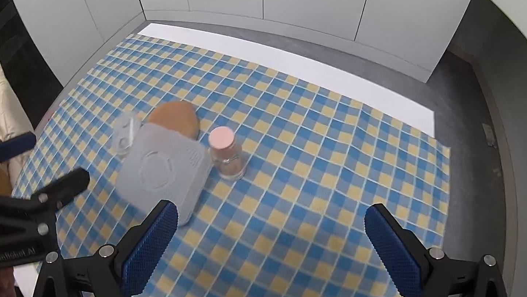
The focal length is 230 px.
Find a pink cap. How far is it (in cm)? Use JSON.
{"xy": [221, 138], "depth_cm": 17.0}
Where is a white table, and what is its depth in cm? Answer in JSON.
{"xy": [305, 69], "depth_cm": 29.8}
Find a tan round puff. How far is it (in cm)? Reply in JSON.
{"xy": [175, 120], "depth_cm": 23.1}
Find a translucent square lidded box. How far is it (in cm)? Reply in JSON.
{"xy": [164, 169], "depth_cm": 18.2}
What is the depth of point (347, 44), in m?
0.995
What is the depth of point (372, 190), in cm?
20.8
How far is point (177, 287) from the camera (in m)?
0.157
